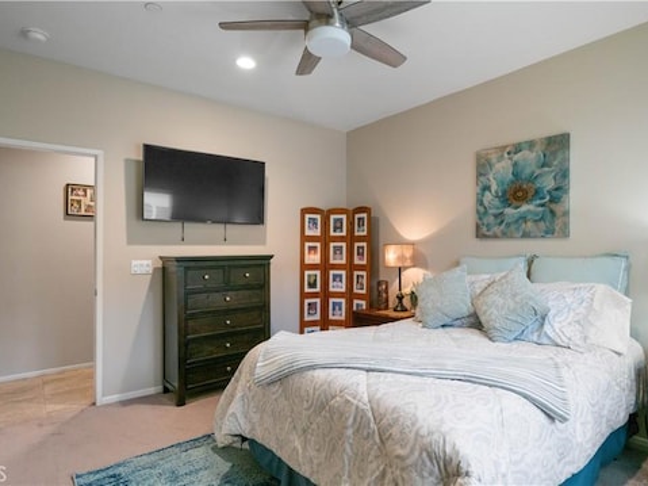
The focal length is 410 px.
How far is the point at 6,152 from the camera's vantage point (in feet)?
13.8

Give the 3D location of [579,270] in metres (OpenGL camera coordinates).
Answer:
(1.72, -0.18, -2.59)

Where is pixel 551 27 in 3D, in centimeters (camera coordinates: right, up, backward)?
(149, 141, -253)

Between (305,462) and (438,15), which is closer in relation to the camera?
(305,462)

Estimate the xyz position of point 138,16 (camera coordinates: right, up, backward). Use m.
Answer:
(-1.14, 1.40, -2.63)

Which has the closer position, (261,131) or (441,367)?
(441,367)

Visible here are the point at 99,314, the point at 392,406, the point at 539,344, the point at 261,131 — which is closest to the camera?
the point at 392,406

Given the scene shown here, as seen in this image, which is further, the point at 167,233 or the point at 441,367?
the point at 167,233

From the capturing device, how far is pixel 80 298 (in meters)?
4.64

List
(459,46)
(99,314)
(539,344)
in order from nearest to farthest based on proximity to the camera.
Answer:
(539,344), (459,46), (99,314)

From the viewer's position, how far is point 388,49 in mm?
2414

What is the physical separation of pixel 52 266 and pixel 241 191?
218 cm

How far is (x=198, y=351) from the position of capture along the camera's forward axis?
3.48m

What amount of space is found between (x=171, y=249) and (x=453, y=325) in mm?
2560

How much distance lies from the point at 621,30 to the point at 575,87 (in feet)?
1.35

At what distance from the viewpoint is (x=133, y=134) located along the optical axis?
3.63 meters

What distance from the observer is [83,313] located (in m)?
4.65

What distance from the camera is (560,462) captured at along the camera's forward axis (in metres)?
1.49

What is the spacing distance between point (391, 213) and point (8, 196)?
383cm

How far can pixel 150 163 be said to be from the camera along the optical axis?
3.59 m

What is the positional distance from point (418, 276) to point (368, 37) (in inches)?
93.7

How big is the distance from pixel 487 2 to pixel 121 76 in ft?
9.60

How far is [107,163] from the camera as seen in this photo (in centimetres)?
352
